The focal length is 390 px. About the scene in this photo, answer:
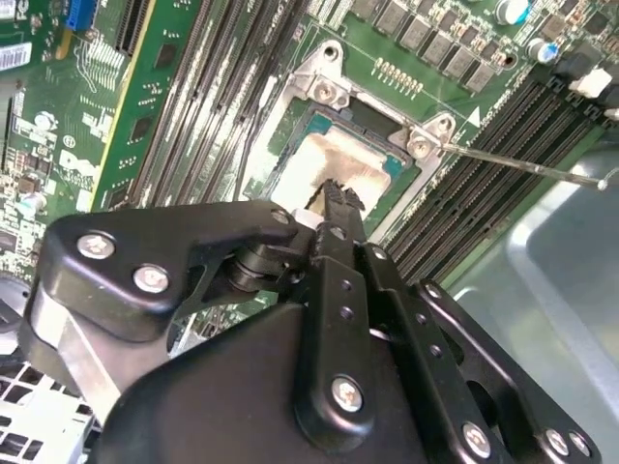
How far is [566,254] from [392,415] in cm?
13.2

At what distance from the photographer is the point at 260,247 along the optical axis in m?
0.104

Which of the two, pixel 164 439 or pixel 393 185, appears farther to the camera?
pixel 393 185

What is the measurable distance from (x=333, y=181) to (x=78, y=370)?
4.86 inches

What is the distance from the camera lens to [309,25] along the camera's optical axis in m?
0.141

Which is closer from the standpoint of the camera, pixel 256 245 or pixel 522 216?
pixel 256 245

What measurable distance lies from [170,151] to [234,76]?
4.4 cm

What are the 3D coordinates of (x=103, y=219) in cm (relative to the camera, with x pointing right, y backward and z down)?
(-4.0, -7.6, -0.2)

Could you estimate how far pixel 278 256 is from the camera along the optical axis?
0.107m

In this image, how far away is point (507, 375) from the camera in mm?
95

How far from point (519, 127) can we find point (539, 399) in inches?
4.45

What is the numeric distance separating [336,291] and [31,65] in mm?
126

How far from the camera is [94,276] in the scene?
0.207ft

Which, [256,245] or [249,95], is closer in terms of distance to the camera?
[256,245]

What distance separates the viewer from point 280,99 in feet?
0.510

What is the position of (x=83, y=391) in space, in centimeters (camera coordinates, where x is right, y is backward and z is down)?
(-3.8, -6.4, 2.7)

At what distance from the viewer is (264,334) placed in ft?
0.242

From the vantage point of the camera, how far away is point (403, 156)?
0.542 ft

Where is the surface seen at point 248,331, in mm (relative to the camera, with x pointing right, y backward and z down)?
(-11, -73, 19)

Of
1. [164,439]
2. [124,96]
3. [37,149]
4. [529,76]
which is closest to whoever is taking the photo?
[164,439]

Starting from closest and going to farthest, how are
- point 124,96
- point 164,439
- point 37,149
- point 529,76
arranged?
point 164,439, point 124,96, point 529,76, point 37,149

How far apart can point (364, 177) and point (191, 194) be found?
8.0 centimetres

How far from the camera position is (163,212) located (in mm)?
88
